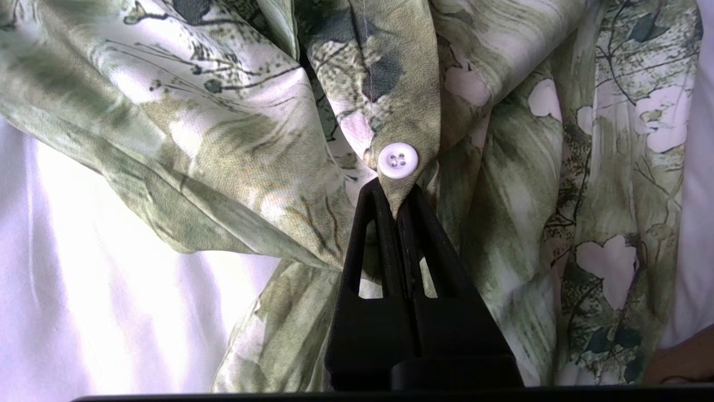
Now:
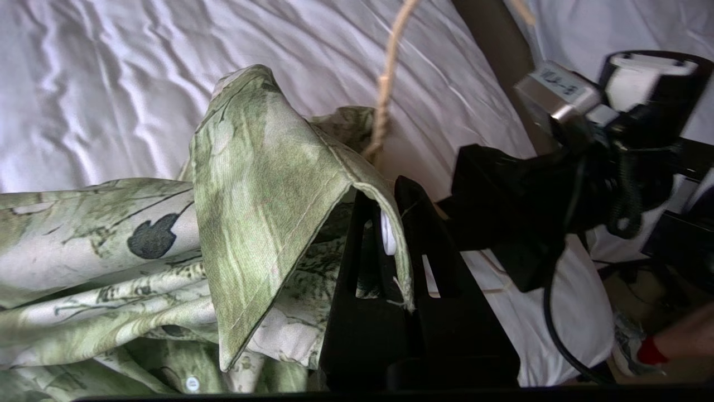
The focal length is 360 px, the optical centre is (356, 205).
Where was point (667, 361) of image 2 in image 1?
out of view
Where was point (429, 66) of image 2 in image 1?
out of view
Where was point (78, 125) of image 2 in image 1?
out of view
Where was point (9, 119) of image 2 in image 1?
out of view
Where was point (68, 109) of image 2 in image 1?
out of view
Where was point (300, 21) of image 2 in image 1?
out of view
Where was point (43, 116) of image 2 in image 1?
out of view
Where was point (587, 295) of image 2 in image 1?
out of view
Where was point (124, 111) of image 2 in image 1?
out of view
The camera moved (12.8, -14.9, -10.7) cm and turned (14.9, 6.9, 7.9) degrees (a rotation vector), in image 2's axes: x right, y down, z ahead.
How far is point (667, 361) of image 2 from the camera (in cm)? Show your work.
Same point in image 1: out of view, so can't triangulate
Depth by eye ≈ 143.0 cm
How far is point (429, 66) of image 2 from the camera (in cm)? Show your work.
Same point in image 1: out of view, so can't triangulate
Depth by eye ≈ 55.8 cm
